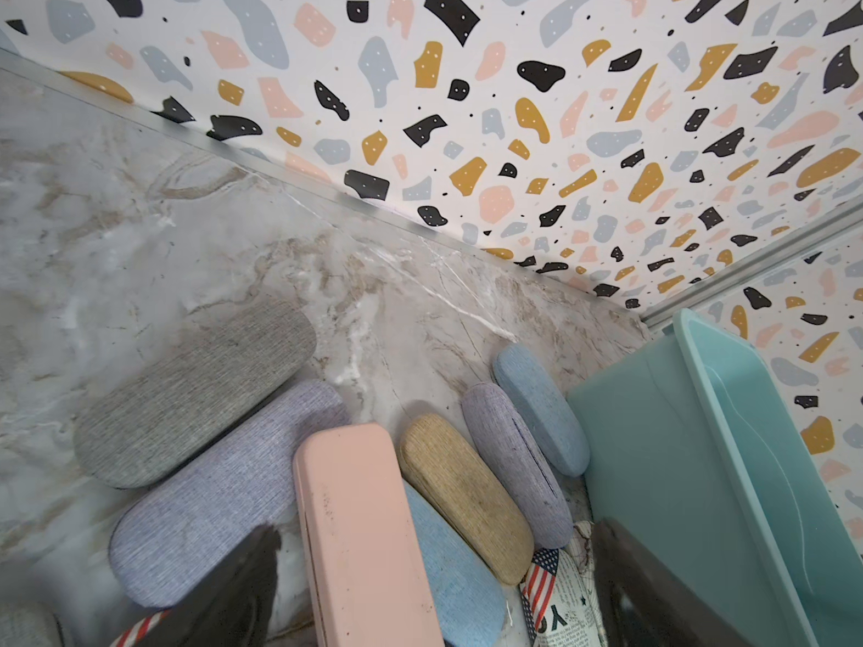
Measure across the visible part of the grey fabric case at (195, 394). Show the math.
Real span: about 5.6 cm
Edges: (170, 357), (221, 432)
Apparent span = sqrt((221 - 170)^2 + (432 - 357)^2) = 91 px
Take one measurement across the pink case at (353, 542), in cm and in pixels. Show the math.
Real span: about 7.2 cm
Edges: (305, 550), (415, 533)
Apparent span = sqrt((415 - 305)^2 + (550 - 533)^2) = 111 px
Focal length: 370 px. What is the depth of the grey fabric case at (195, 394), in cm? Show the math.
Depth = focal length * real span / apparent span = 370 * 5.6 / 91 = 22.8 cm
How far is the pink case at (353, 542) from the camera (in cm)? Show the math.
Depth = focal length * real span / apparent span = 370 * 7.2 / 111 = 24.0 cm
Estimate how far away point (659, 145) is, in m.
0.451
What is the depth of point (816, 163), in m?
0.493
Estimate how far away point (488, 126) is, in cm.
40.8
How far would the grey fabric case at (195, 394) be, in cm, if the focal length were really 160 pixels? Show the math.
Depth = focal length * real span / apparent span = 160 * 5.6 / 91 = 9.8 cm
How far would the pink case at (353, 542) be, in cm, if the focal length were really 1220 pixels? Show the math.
Depth = focal length * real span / apparent span = 1220 * 7.2 / 111 = 79.1 cm
